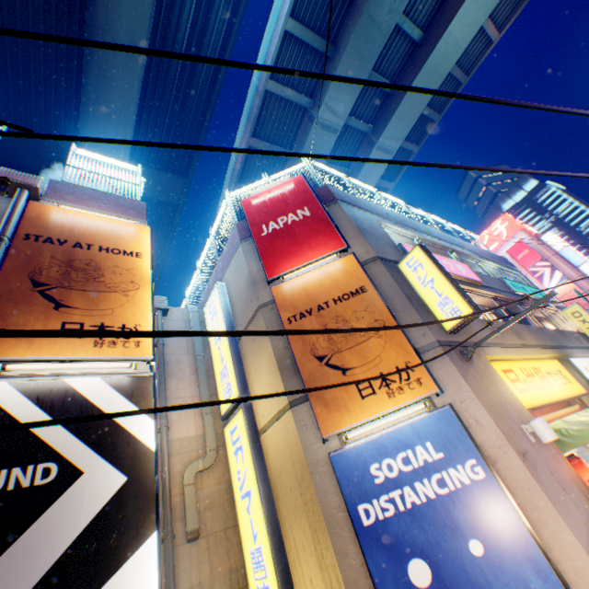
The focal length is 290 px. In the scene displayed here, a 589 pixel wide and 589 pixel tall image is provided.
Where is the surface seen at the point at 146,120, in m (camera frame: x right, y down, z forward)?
(-9.46, -11.17, 18.86)

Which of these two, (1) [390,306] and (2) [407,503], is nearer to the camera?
(2) [407,503]

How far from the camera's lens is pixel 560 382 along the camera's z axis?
947 centimetres

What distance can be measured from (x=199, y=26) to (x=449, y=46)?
15141mm

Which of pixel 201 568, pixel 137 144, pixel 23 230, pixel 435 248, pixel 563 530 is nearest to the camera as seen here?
pixel 137 144

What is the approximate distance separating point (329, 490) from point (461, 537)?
2.28 m

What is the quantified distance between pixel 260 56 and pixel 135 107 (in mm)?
8455

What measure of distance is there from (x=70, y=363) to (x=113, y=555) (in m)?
2.93

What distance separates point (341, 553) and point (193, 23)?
23.4m

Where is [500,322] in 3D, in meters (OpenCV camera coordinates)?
(7.13, 0.97, 10.20)

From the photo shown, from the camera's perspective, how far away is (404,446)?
574 cm

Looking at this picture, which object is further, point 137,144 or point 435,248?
point 435,248

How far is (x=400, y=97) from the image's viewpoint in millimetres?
20219

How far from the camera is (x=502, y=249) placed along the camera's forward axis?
4956 centimetres

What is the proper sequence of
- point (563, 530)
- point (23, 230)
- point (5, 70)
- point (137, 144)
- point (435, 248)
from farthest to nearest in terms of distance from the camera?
1. point (5, 70)
2. point (435, 248)
3. point (23, 230)
4. point (563, 530)
5. point (137, 144)

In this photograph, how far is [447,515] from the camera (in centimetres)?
504

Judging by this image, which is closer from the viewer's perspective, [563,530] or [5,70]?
[563,530]

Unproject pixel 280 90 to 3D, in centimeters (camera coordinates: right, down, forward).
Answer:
(-90, -1290, 1864)

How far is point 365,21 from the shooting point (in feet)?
53.0

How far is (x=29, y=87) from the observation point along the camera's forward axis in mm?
16094

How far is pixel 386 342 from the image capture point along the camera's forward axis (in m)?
6.97

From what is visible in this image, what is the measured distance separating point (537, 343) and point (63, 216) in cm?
1534

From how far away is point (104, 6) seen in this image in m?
13.7
